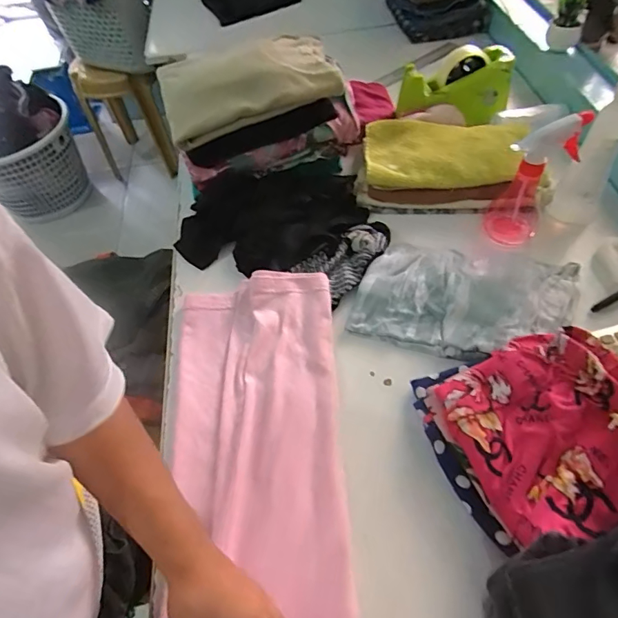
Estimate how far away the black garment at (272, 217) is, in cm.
66.2
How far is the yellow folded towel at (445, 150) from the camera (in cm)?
69.2
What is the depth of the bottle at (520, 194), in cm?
58.2
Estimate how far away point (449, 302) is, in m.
0.55
